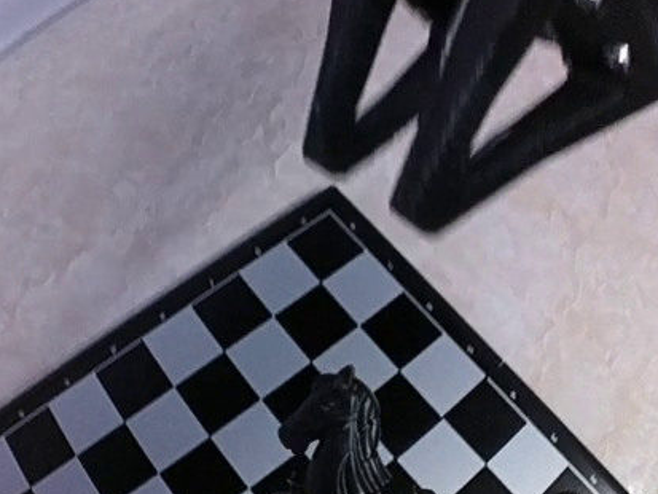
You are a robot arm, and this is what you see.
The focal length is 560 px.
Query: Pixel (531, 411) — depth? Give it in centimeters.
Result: 26.8 cm.
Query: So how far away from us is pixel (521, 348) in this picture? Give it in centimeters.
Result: 30.2 cm.
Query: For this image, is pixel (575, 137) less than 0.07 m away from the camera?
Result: No.
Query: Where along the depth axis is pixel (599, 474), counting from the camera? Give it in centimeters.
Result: 25.1 cm.
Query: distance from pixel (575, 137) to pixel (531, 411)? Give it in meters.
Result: 0.187 m.
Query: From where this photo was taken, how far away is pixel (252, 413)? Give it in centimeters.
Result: 26.6 cm.
